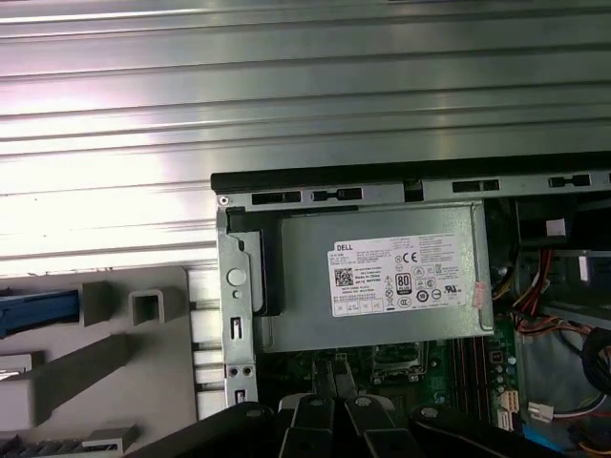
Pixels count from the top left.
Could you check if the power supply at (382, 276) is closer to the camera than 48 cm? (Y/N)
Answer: Y
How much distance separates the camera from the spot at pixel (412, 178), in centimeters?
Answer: 20.9 cm
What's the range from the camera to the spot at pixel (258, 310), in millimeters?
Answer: 202 mm
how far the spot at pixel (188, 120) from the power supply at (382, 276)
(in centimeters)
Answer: 26.8 cm
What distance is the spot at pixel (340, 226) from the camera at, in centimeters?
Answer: 21.7 cm
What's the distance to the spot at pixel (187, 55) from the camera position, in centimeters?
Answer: 38.2 cm
